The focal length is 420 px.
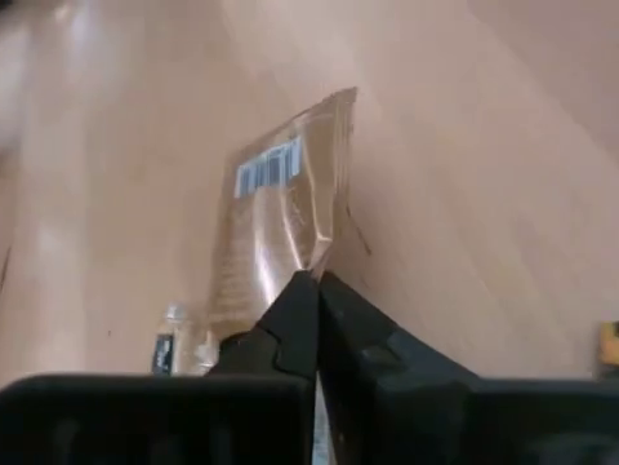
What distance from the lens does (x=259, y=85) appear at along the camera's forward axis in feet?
0.636

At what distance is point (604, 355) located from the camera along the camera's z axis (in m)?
0.109

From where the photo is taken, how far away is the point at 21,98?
263mm

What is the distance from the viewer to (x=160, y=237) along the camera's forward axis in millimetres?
171

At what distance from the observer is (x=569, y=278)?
4.74 inches

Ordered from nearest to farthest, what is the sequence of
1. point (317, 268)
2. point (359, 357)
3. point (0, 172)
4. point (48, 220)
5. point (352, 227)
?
point (359, 357) → point (317, 268) → point (352, 227) → point (48, 220) → point (0, 172)

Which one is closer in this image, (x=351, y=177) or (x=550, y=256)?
(x=550, y=256)

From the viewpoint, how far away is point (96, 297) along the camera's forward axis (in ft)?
0.550

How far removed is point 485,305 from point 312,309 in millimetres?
62

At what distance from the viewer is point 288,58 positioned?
0.196 metres

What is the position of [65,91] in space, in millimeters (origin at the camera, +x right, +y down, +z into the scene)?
(-154, -89, 249)

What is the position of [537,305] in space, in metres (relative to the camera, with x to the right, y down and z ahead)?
(0.061, 0.020, 0.120)

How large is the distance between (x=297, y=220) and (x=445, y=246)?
0.048 metres

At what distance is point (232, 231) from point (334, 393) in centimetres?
7.2

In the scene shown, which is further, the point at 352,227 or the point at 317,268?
the point at 352,227

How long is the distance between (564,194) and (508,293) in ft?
0.116

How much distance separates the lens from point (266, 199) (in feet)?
0.431
